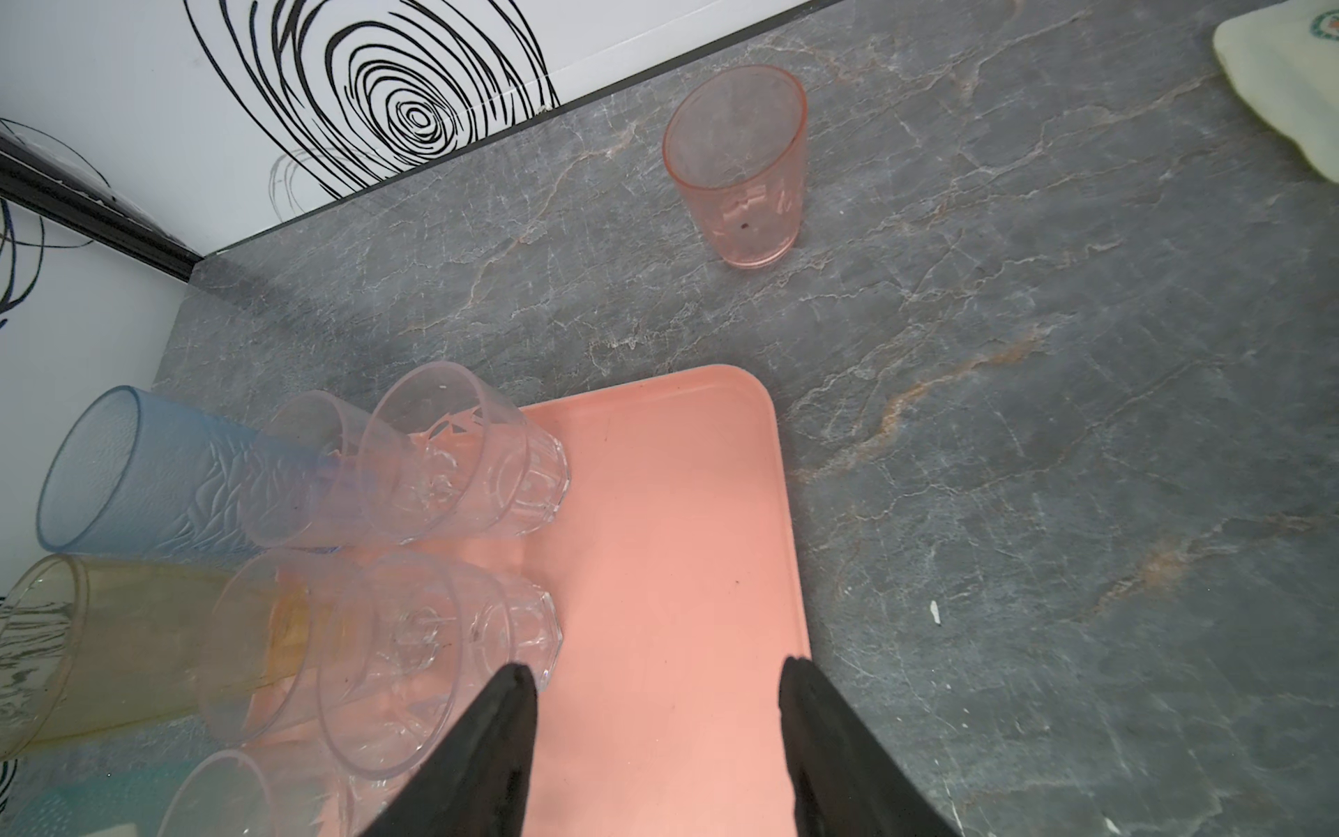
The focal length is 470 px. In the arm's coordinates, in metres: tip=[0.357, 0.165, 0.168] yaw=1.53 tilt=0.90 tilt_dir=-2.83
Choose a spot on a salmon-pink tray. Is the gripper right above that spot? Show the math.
Salmon-pink tray: pixel (662, 559)
Spot straight below the gripper: (777, 636)
Gap right in the picture: about -0.060 m
Gap up in the picture: about 0.036 m
Picture right, in the arm's axes = (cos(yaw), sin(yaw)) = (cos(1.53), sin(1.53)) = (0.041, 0.999)
Picture up, in the arm's axes = (-sin(yaw), cos(yaw)) = (-0.999, 0.041)
Move = gap right * picture right + gap up * picture up = -0.060 * (0.041, 0.999) + 0.036 * (-0.999, 0.041) = (-0.038, -0.058) m
New position = tip + move = (0.357, 0.165) + (-0.038, -0.058) = (0.319, 0.107) m
Length of the move = sqrt((-0.038)^2 + (-0.058)^2) = 0.069 m
Lined up (within 0.02 m)? 0.069 >= 0.02, so no
